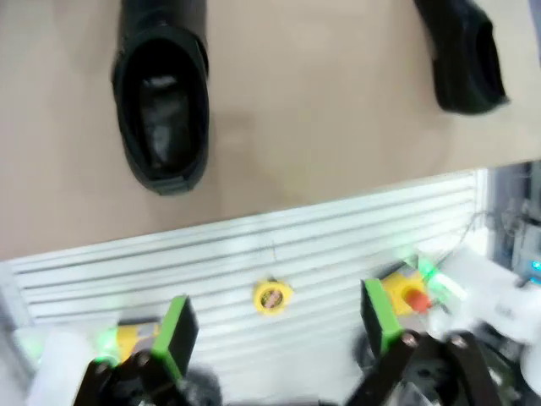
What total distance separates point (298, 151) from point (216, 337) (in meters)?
0.373

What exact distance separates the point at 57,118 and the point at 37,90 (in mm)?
42

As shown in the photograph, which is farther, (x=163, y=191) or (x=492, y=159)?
(x=492, y=159)

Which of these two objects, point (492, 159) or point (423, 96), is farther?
point (492, 159)

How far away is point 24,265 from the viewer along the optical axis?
0.398m

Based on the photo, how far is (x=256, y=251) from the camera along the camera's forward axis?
0.498 m

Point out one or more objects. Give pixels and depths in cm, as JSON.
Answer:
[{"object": "yellow tape measure", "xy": [272, 296], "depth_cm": 50.1}, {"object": "white slatted panel", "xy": [253, 255], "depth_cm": 49.8}]

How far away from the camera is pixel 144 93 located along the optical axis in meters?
0.231

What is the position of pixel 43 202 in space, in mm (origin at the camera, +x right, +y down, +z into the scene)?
(-248, -6, 269)

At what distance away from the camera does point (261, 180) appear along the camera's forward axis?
328 millimetres

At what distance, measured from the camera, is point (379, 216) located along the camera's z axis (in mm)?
543

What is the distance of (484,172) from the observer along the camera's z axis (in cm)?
60.0

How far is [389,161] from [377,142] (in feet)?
0.097

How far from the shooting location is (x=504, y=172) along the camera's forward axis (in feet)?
5.680

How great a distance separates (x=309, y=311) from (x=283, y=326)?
2.24 inches

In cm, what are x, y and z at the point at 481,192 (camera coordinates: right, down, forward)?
(49.3, -3.7, 60.8)

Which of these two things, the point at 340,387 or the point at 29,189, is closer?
the point at 29,189

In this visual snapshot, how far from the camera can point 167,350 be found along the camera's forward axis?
0.102 meters
